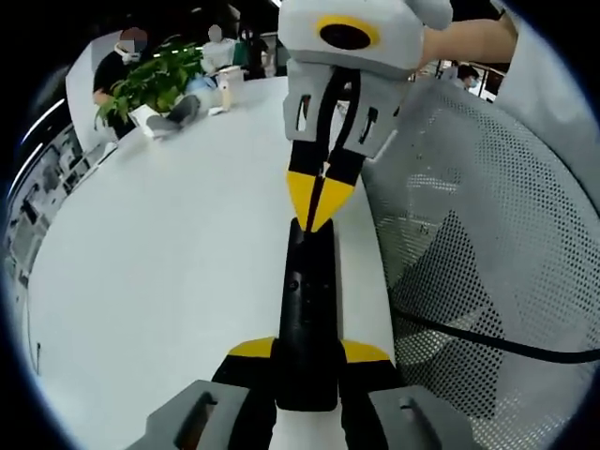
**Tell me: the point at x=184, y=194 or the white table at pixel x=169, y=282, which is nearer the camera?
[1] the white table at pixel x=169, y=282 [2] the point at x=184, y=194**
1

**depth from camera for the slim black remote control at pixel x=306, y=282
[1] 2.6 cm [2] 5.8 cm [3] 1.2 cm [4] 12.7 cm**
4

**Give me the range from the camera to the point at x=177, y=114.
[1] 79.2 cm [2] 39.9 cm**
2

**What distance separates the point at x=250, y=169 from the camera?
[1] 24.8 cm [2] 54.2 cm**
1

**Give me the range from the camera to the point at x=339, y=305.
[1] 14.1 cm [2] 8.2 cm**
1

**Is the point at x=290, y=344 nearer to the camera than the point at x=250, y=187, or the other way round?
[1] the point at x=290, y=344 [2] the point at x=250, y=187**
1

